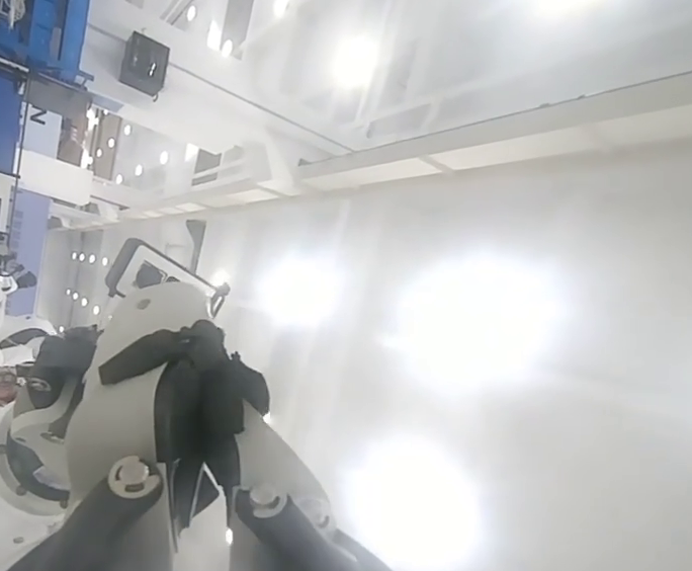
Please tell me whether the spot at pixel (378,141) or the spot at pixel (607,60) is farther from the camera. the spot at pixel (378,141)
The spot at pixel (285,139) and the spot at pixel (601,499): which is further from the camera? the spot at pixel (285,139)
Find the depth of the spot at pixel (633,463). 412 cm
